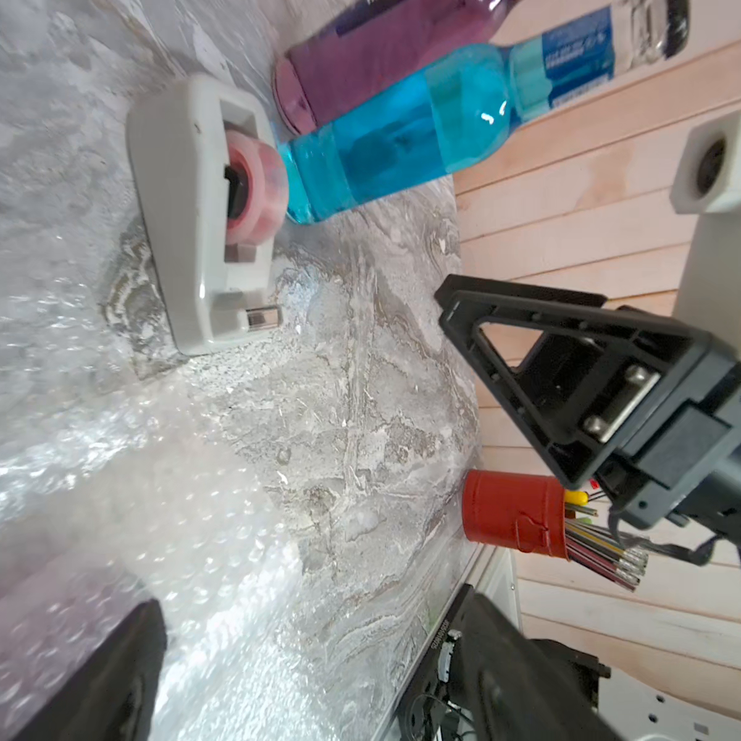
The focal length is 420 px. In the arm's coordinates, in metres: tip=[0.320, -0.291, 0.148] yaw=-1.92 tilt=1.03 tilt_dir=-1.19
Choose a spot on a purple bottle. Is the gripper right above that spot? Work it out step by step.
Purple bottle: pixel (382, 39)
Where the gripper would land: (76, 536)
Error right in the image ≈ 0.107 m
Error up in the image ≈ 0.246 m
Image right, in the arm's axes = (cos(yaw), sin(yaw)) = (cos(-1.92), sin(-1.92)) = (-0.342, -0.940)
Image up, in the arm's axes = (-sin(yaw), cos(yaw)) = (0.940, -0.342)
Move = error right * image right + error up * image up = 0.107 * (-0.342, -0.940) + 0.246 * (0.940, -0.342) = (0.195, -0.185) m
New position = tip + move = (0.320, -0.291) + (0.195, -0.185) = (0.515, -0.476) m
Length of the move = sqrt(0.195^2 + (-0.185)^2) = 0.269 m
Lined up (within 0.02 m)? 0.269 >= 0.02, so no
